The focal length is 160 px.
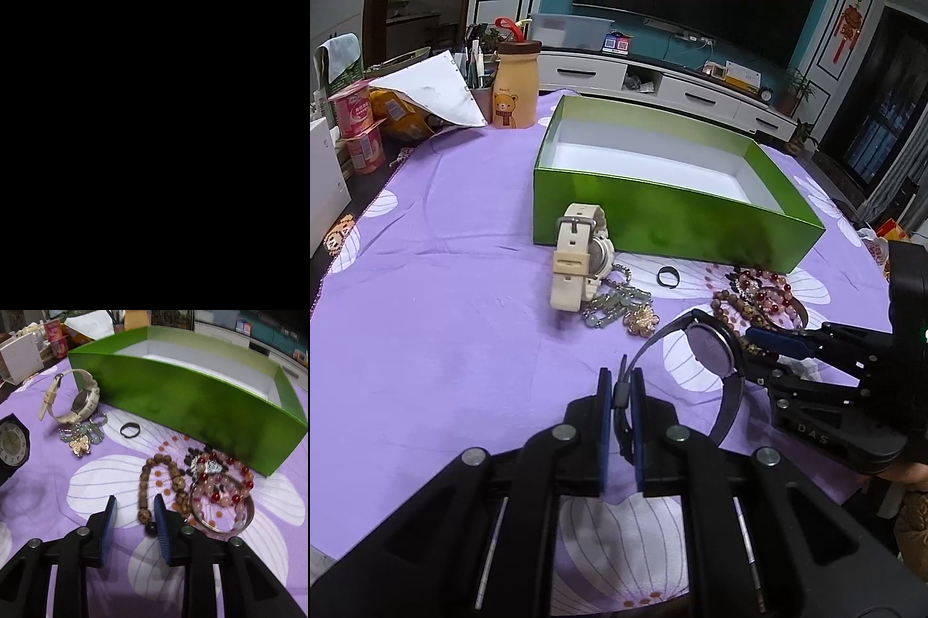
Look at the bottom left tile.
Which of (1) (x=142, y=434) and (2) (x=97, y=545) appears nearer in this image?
(2) (x=97, y=545)

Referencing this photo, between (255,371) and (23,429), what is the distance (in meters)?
0.341

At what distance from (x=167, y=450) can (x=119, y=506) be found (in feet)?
0.233

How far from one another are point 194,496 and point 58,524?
0.382 ft

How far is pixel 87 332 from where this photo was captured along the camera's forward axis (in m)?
0.310

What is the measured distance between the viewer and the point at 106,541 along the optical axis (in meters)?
0.081

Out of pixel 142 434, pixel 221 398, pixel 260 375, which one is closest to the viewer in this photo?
pixel 221 398

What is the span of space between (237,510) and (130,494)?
3.76 inches

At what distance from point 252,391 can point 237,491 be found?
0.716ft

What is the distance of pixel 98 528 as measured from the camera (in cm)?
8.2

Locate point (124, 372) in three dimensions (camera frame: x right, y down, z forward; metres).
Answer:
(-0.028, -0.092, 0.145)

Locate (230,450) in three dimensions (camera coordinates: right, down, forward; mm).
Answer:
(77, -13, 152)

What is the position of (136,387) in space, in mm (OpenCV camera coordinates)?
(-16, -78, 154)

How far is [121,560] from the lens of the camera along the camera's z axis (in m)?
0.105

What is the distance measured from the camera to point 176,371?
119mm

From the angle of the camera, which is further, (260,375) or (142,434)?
(260,375)

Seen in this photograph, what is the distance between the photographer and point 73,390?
8.86 inches

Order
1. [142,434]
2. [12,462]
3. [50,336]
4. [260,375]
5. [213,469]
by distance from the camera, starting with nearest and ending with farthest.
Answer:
[12,462] → [213,469] → [142,434] → [260,375] → [50,336]

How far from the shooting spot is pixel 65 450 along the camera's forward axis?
6.26 inches

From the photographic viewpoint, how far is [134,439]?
0.554 ft

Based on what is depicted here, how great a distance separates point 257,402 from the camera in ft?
0.329

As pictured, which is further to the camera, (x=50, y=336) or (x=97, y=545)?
(x=50, y=336)

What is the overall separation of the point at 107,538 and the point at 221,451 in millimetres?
135
